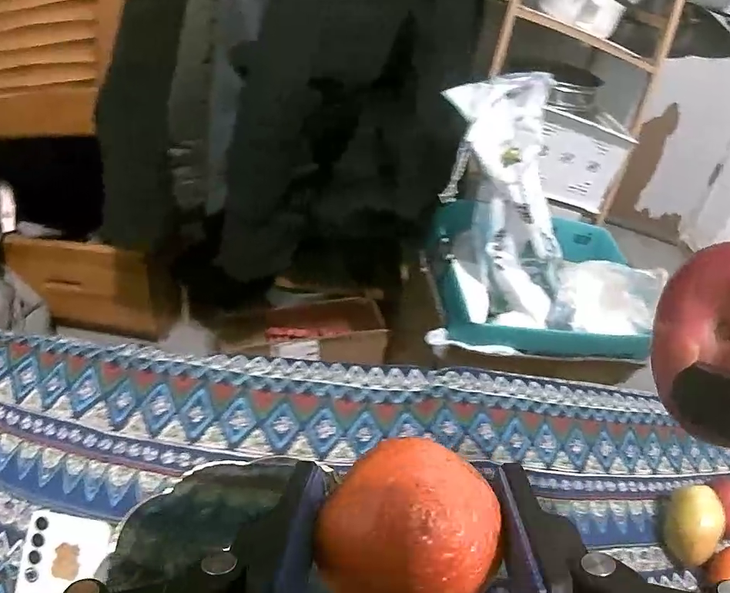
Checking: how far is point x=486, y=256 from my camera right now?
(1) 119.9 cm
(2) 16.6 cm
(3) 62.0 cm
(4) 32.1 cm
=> 3
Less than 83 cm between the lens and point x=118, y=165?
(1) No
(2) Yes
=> 2
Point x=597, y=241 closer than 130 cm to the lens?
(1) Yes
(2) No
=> 1
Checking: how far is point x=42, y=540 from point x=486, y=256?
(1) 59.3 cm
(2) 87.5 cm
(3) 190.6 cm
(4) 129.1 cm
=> 1
